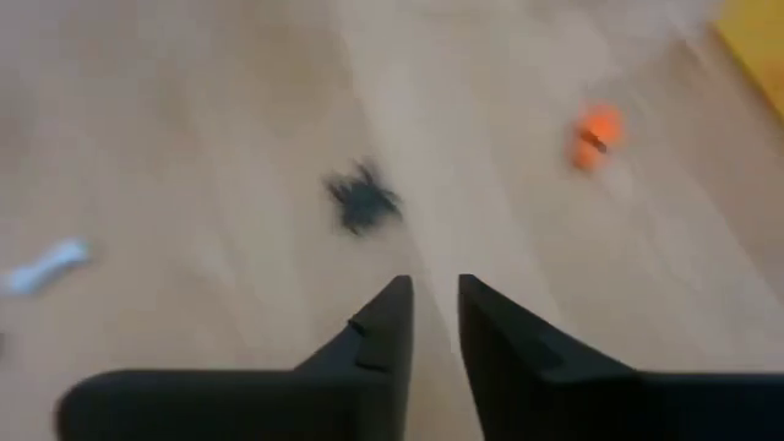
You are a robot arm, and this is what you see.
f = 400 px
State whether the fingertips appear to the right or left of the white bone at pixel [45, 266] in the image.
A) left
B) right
B)
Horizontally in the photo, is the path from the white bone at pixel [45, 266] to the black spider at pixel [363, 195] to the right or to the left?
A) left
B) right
B)
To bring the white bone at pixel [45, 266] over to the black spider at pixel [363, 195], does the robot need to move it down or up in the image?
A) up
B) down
A)
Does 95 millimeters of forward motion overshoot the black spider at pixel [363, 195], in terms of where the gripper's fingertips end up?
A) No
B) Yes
B)
